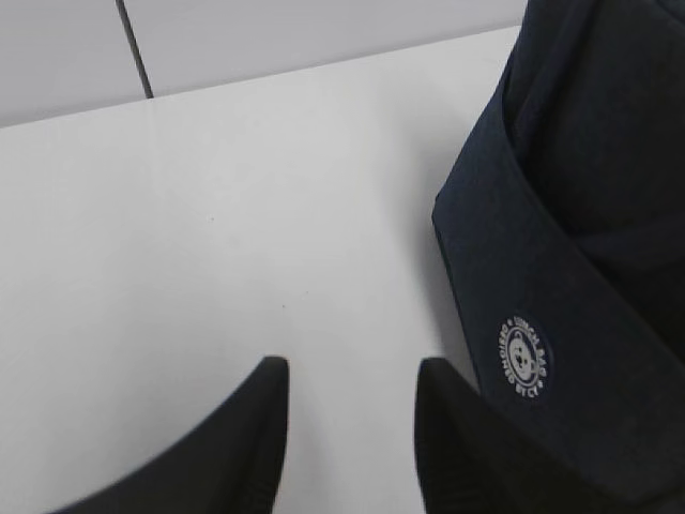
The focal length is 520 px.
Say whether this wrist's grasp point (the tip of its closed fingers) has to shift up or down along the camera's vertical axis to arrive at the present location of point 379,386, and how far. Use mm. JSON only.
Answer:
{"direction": "down", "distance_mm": 47}

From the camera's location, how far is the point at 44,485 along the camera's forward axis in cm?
25.8

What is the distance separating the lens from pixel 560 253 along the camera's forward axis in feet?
0.679

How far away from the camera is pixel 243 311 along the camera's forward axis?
0.327 metres

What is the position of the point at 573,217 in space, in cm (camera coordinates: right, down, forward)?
(9.4, -0.9, 21.5)

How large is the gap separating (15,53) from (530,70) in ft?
1.285

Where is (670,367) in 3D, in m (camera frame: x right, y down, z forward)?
(0.104, 0.041, 0.168)

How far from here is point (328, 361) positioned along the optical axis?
30.6cm

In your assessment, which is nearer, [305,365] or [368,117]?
[305,365]

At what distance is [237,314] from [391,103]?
25.0 centimetres

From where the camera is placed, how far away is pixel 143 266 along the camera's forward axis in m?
0.348

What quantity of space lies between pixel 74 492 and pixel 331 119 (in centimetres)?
32.5

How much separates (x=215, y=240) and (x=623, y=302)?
10.21 inches

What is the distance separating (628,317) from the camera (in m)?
0.179

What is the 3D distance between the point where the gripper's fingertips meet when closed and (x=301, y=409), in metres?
0.179

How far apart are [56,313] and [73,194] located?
0.105 m

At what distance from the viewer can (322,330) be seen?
0.320m

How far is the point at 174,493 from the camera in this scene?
0.064 metres

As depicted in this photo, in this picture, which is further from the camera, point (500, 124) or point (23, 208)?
point (23, 208)

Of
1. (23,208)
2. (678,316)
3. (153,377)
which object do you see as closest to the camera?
(678,316)

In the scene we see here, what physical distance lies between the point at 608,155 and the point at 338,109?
0.989 feet

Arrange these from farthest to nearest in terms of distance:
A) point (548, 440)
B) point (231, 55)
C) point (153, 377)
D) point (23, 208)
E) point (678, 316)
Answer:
point (231, 55) → point (23, 208) → point (153, 377) → point (548, 440) → point (678, 316)

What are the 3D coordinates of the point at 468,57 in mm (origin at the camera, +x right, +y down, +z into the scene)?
(126, -181, 529)

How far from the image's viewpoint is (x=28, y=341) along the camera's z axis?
1.016 ft

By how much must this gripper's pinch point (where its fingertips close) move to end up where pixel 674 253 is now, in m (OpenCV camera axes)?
(0.100, -0.031, 0.044)

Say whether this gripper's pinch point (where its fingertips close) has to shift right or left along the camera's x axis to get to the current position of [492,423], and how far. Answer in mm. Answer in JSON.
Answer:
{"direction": "right", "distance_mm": 23}

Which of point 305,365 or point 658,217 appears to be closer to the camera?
point 658,217
